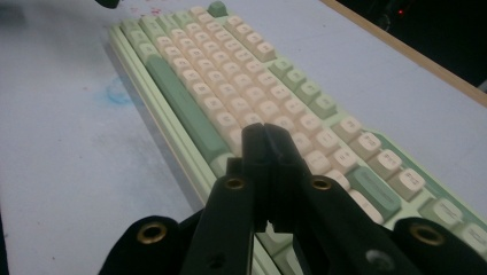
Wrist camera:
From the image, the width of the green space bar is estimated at 1.7 centimeters.
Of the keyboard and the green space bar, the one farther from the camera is the keyboard.
